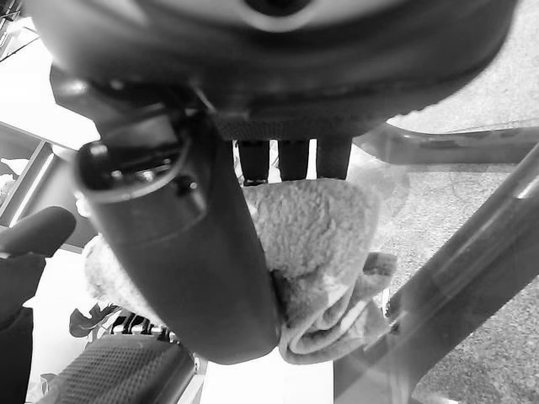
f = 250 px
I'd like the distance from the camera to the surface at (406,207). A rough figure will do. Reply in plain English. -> 0.66 meters, roughly.
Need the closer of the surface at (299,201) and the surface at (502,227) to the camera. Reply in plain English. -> The surface at (299,201) is in front.
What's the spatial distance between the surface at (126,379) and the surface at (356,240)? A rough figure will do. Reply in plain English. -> Just about 0.16 meters.
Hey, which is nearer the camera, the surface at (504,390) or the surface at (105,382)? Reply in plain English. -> the surface at (105,382)
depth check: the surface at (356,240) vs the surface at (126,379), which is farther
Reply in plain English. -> I think the surface at (126,379).
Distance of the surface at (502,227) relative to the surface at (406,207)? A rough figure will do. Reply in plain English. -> About 0.52 meters, straight-line.
